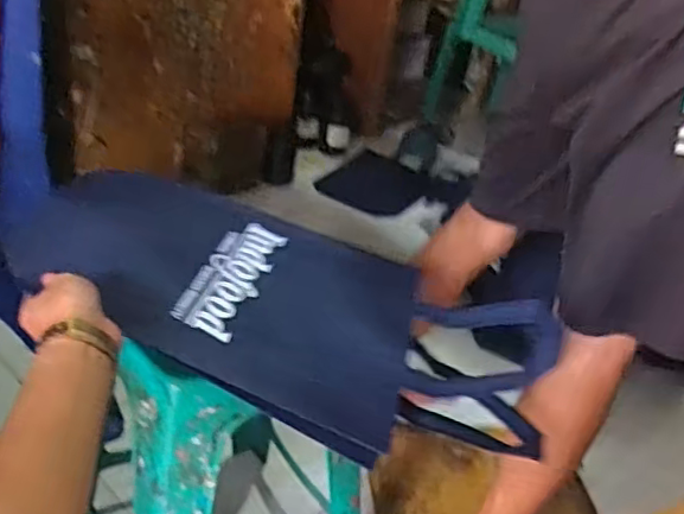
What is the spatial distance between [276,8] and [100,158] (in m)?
0.628

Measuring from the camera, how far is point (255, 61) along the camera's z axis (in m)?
1.974

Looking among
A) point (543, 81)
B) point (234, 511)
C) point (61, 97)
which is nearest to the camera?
point (543, 81)

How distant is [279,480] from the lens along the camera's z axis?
1121 mm

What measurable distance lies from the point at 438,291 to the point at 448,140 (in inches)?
63.70

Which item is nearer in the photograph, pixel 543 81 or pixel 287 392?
pixel 287 392

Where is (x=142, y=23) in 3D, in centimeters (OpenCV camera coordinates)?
(-47.5, -54.0, 172.3)

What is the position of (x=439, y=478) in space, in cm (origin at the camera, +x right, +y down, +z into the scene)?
(17.1, 39.3, 119.2)

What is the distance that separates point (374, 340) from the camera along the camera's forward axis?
68.4 centimetres

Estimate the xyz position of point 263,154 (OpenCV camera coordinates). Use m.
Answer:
(-0.231, -0.284, 2.073)

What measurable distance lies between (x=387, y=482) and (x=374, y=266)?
1.720 ft

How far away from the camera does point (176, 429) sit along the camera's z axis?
2.148 feet

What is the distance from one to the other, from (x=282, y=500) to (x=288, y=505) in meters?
0.013

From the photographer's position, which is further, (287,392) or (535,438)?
(535,438)

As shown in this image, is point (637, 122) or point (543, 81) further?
point (543, 81)

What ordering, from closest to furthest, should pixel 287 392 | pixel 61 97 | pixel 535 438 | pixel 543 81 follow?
1. pixel 287 392
2. pixel 535 438
3. pixel 543 81
4. pixel 61 97

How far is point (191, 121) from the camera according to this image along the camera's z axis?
192.7 cm

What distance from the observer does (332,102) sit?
8.047ft

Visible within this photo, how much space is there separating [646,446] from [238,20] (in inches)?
55.56

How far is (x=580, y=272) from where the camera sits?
80.4 centimetres

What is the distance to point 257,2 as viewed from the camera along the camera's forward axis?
192.4cm

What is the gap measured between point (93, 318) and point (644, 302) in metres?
0.568

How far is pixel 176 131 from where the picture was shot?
6.265 feet
